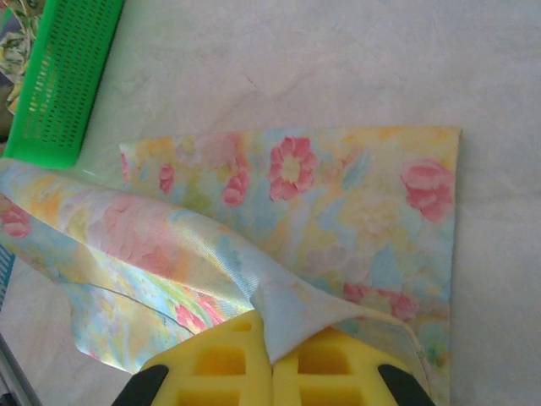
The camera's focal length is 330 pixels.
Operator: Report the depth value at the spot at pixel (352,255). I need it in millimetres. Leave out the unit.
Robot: 219
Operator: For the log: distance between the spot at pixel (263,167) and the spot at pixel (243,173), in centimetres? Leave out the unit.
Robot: 2.2
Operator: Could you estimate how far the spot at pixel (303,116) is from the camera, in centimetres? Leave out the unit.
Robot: 26.4
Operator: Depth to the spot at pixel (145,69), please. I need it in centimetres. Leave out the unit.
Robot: 43.9
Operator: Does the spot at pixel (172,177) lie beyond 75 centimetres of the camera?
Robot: No
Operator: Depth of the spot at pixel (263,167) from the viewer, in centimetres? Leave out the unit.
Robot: 28.1
